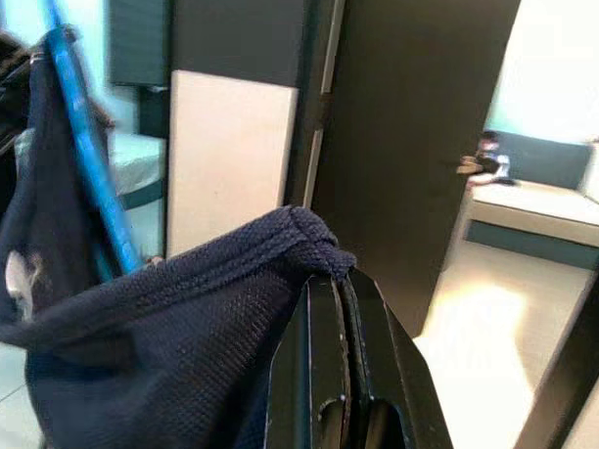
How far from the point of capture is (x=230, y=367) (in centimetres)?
10.2

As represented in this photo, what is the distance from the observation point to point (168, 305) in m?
0.104

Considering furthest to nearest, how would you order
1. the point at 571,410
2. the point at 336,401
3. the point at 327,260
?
the point at 571,410, the point at 327,260, the point at 336,401

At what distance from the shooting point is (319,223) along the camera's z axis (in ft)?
0.361

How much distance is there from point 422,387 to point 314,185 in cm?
103.4

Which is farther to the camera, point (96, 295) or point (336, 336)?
point (96, 295)

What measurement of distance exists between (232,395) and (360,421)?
0.159 feet

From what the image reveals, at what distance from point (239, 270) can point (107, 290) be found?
1.62 inches

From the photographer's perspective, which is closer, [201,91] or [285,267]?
[285,267]

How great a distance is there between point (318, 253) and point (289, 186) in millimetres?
925

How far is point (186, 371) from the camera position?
10.4 centimetres

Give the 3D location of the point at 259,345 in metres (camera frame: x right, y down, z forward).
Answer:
(-0.010, 0.031, 0.100)

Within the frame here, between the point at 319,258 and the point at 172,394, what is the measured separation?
57 millimetres

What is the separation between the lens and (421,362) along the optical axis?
0.263 feet

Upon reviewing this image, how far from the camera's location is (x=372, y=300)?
0.085 meters

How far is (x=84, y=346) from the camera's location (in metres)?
0.120

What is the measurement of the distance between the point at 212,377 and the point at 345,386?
51 mm

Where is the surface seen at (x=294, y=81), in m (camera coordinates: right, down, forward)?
(-0.012, -0.343, 0.936)

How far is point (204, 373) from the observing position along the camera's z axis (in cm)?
10.3

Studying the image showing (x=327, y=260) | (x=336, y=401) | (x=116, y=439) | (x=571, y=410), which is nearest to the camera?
(x=336, y=401)

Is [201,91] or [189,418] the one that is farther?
[201,91]

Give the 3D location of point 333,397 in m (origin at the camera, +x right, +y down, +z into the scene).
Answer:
(0.005, 0.028, 0.062)

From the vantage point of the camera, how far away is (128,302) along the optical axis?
0.105 metres
